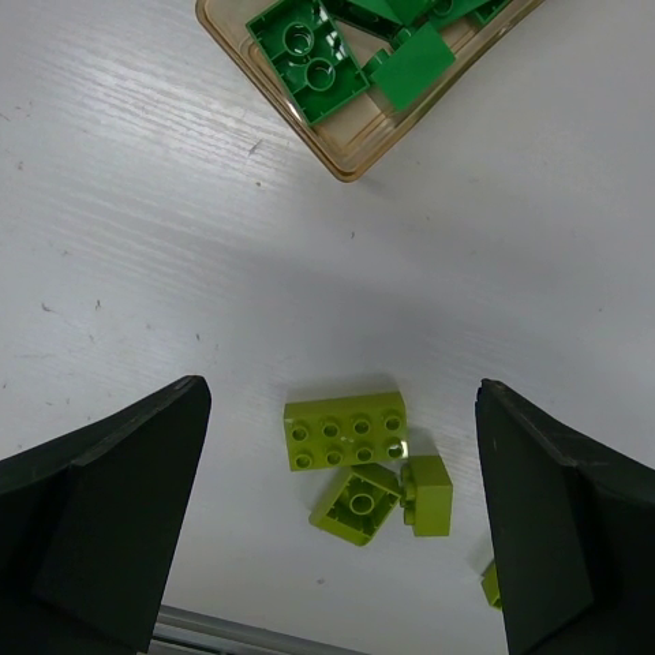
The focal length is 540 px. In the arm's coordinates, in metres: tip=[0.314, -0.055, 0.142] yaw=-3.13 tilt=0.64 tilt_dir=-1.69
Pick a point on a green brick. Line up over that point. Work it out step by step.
Green brick: at (352, 430)
Going straight down, the gripper lands at: (319, 302)
Gap right in the picture ≈ 0.015 m
Gap up in the picture ≈ -0.062 m
Picture right, in the arm's axes = (cos(yaw), sin(yaw)) = (cos(-3.13), sin(-3.13)) = (-1.000, -0.012)
Picture up, in the arm's axes = (-sin(yaw), cos(yaw)) = (0.012, -1.000)
Move = gap right × picture right + gap up × picture up = 0.015 × (-1.000, -0.012) + (-0.062) × (0.012, -1.000) = (-0.016, 0.062) m
New position = tip + move = (0.314, -0.055) + (-0.016, 0.062) = (0.298, 0.007) m
Distance to move = √((-0.016)² + 0.062²) = 0.064 m
Lined up already (within 0.02 m)? 0.064 ≥ 0.02, so no
